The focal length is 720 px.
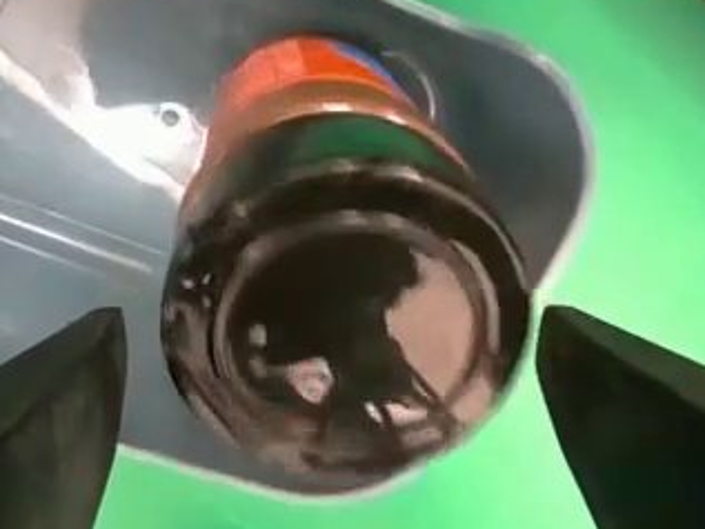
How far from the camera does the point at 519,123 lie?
0.150m

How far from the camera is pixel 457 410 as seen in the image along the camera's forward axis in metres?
0.088

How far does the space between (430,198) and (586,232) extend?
0.463 feet

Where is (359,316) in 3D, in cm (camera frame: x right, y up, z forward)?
(0.1, -0.6, 8.2)

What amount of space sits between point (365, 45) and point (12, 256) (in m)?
0.102

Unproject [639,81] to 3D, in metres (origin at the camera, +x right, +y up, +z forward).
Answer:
(0.074, 0.048, 0.192)

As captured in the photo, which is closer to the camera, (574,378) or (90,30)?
(574,378)

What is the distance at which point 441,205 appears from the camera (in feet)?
0.264

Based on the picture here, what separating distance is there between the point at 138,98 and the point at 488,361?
12.5 centimetres

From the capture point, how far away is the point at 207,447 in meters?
0.156

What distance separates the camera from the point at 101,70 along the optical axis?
17.1 centimetres

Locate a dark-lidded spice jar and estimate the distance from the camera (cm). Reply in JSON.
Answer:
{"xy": [350, 327], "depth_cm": 8.3}

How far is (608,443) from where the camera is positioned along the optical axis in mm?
96

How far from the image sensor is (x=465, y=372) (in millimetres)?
87

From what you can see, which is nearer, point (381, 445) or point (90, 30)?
point (381, 445)

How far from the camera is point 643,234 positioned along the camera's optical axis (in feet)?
0.695

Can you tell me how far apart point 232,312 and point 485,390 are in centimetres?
3.1

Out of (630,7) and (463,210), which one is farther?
(630,7)
